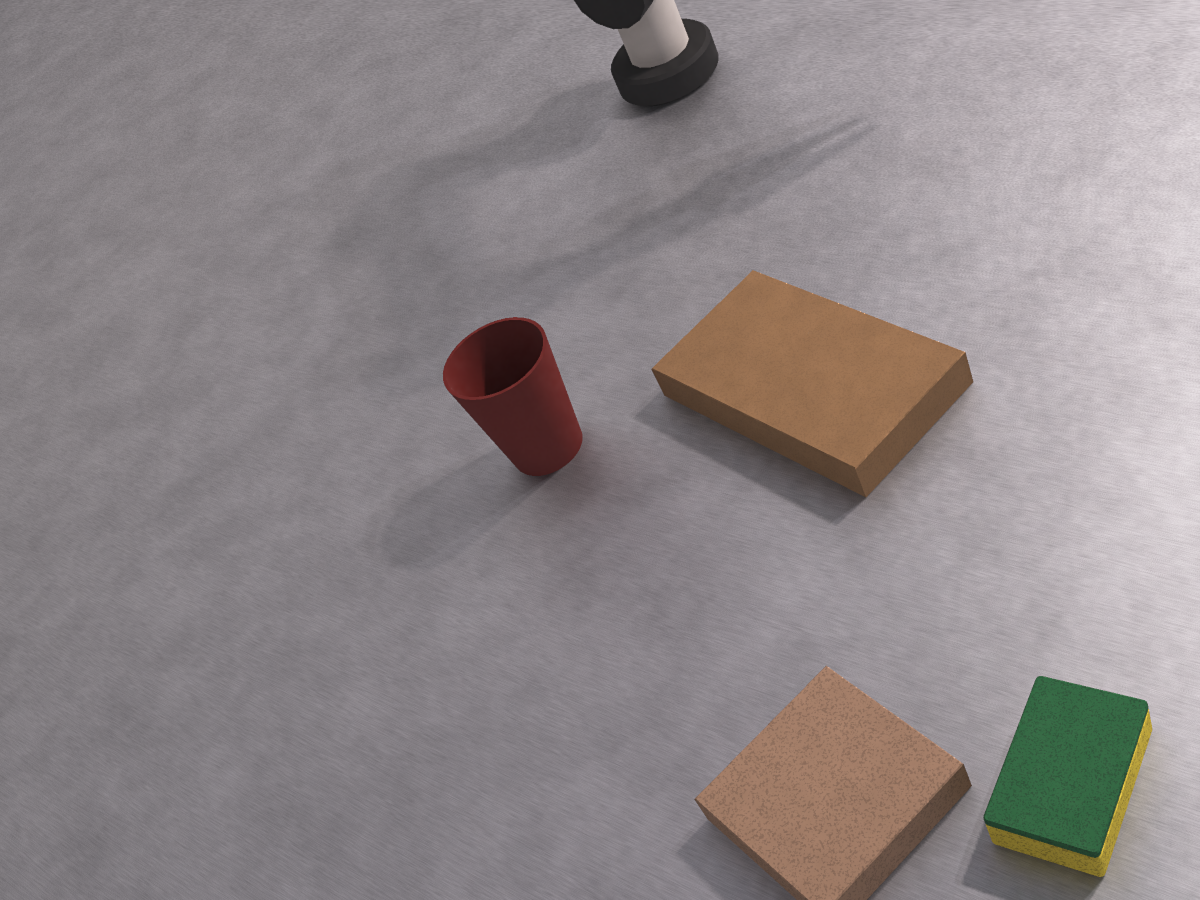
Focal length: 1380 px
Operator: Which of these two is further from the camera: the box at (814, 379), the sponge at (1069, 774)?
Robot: the box
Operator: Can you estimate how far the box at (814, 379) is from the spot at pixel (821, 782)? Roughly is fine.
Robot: 13 inches
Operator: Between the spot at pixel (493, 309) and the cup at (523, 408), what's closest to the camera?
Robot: the cup at (523, 408)
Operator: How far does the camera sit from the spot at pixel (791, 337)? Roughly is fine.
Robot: 44 inches
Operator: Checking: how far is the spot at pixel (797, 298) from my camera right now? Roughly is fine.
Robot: 45 inches
